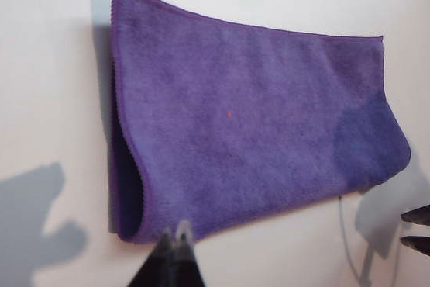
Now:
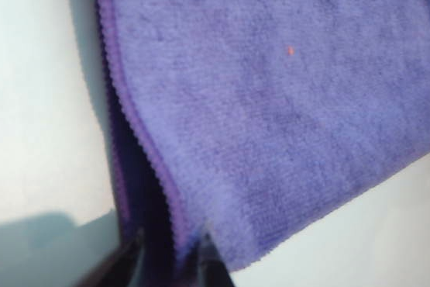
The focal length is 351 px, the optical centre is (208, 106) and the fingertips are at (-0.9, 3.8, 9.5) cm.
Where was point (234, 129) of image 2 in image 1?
[186, 158]
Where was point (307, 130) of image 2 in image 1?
[237, 165]
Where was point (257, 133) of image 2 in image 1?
[201, 162]
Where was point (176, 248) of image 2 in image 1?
[143, 219]
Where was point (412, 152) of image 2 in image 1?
[320, 190]
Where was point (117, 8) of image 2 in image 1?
[123, 85]
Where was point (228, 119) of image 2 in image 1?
[183, 151]
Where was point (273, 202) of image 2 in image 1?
[207, 205]
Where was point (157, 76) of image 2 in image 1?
[143, 121]
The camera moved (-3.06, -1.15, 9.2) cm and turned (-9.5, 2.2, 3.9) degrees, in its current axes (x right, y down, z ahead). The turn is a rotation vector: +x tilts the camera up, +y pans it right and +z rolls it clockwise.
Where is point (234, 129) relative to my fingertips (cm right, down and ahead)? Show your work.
Match in image 1: (186, 158)
Lens distortion: small
With the camera's turn undone = (186, 158) rotated by (9.5, -2.2, -3.9) degrees = (174, 101)
Shift in x = 174 - 234 = -60 px
Pixels from centre = 174 - 208 = -34 px
Depth = (focal length × move right - pixels from centre × move ahead) / shift = (351 × (-3.06) - (-34) × 9.2) / (-60) = (-1074.06 - (-312.8)) / (-60) = -761.26 / (-60) = 12.7 cm
Right of the camera = (x - centre x) × depth / focal length = (234 - 208) × 12.7 / 351 = 0.9 cm
Down from the camera = (y - centre y) × depth / focal length = (129 - 106) × 12.7 / 351 = 0.8 cm
From the fingertips = (right, down, depth) - fingertips = (0.9, 0.8, 12.7) - (-0.9, 3.8, 9.5) = (1.8, -3.0, 3.2) cm
Is that point where the fingertips would close? no
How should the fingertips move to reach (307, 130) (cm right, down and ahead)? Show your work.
Match in image 1: (237, 165)
Lens distortion: small
With the camera's turn undone = (237, 165) rotated by (9.5, -2.2, -3.9) degrees = (225, 105)
Shift in x = 225 - 307 = -82 px
Pixels from centre = 225 - 208 = 17 px
Depth = (focal length × move right - pixels from centre × move ahead) / shift = (351 × (-3.06) - 17 × 9.2) / (-82) = (-1074.06 - 156.4) / (-82) = -1230.46 / (-82) = 15.0 cm
Right of the camera = (x - centre x) × depth / focal length = (307 - 208) × 15.0 / 351 = 4.2 cm
Down from the camera = (y - centre y) × depth / focal length = (130 - 106) × 15.0 / 351 = 1.0 cm
From the fingertips = (right, down, depth) - fingertips = (4.2, 1.0, 15.0) - (-0.9, 3.8, 9.5) = (5.1, -2.8, 5.5) cm
Is that point where the fingertips would close? no
